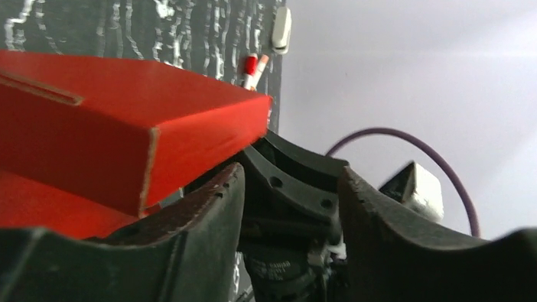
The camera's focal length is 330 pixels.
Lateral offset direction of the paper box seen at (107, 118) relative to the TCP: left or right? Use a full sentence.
From the hand's current position, the paper box seen at (107, 118) is to the left.
